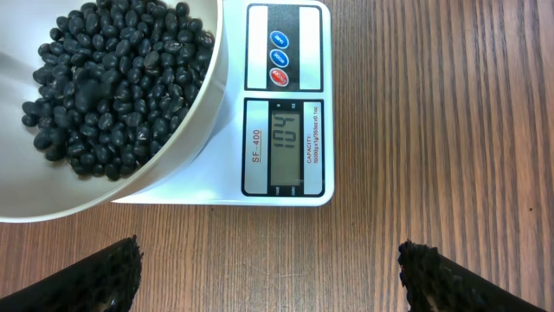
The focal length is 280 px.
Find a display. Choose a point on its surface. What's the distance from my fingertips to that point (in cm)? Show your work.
Where the fingertips would meet: pixel (275, 256), depth ~ 9.5 cm
Display: pixel (286, 120), depth ~ 19.6 cm
Ahead = object depth - fingertip depth = 19.6 - 9.5 = 10.1 cm
Right of the fingertips ~ 0.7 cm
Down from the fingertips ~ -5.9 cm
Straight-line distance = sqrt(ahead**2 + right**2 + down**2) = sqrt(10.1**2 + 0.7**2 + (-5.9)**2) = 11.7 cm
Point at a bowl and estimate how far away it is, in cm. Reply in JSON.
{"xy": [45, 193], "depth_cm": 15.1}
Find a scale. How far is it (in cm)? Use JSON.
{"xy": [262, 165], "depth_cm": 19.1}
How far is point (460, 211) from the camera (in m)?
0.20
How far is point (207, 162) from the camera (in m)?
0.19
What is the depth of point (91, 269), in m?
0.07
